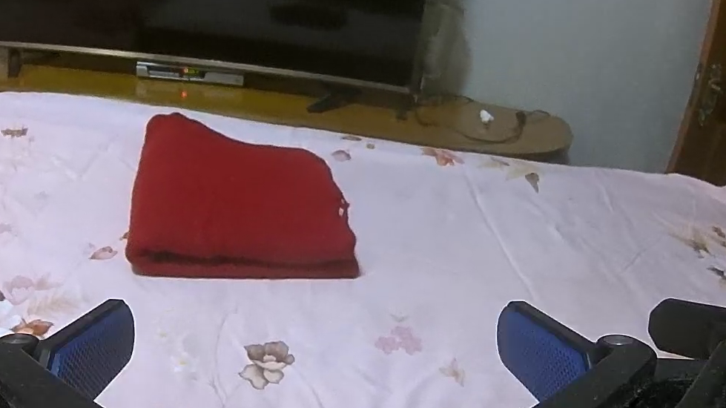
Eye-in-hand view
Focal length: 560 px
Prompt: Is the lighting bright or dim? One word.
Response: Dim

Prompt: What's the range from the camera to the red garment at (235, 205)? Answer in a sentence.
Response: The red garment at (235, 205) has a depth from the camera of 559 millimeters.

Prompt: Before the grasp: does the red garment at (235, 205) fit within a 400 millimeters grip aperture? Write 1 for yes and 0 for no.
Response: 1

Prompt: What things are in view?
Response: A folded red cloth item on a floral sheet, a TV and a small box on a wooden stand, some cables, part of a door, and the gripper's blue-padded fingers.

Prompt: Find the depth of the bed at (540, 223). Answer in a sentence.
Response: Looking through the camera, the bed at (540, 223) is about 708 millimeters away.

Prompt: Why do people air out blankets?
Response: Airing out blankets helps remove moisture and stale smells.

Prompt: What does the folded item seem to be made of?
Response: Soft knit or woven fabric

